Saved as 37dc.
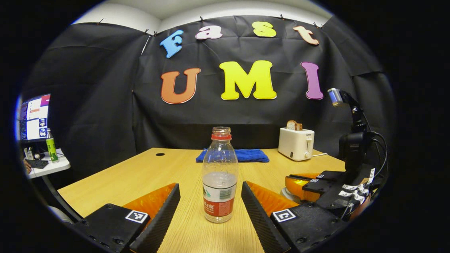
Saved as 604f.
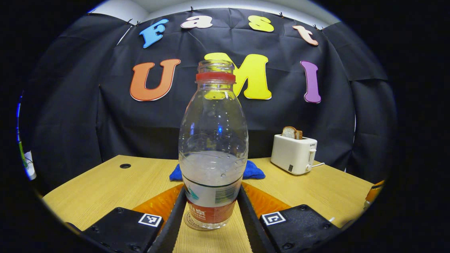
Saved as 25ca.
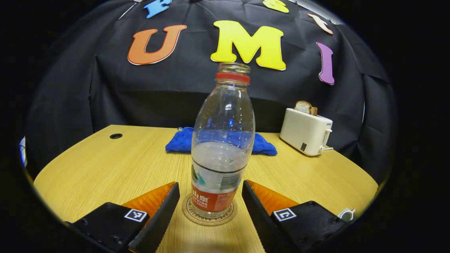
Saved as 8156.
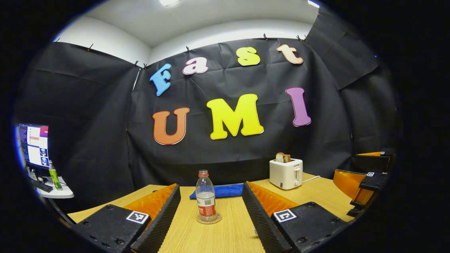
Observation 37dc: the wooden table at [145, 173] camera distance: 15in
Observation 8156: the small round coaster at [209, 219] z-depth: 12in
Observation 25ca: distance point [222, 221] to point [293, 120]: 17in
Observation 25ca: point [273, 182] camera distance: 9in
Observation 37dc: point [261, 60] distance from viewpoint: 27in
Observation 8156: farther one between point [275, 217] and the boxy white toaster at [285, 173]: the boxy white toaster at [285, 173]
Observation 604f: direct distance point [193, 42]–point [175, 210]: 31in
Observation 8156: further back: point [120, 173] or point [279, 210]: point [120, 173]
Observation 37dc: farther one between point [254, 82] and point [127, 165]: point [254, 82]
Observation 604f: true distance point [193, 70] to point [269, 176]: 24in
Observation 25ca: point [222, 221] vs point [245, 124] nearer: point [245, 124]
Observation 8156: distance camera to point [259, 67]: 34in
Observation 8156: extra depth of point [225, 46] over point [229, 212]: 23in
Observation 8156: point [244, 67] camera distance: 34in
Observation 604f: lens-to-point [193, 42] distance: 22in
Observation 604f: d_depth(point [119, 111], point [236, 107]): 16in
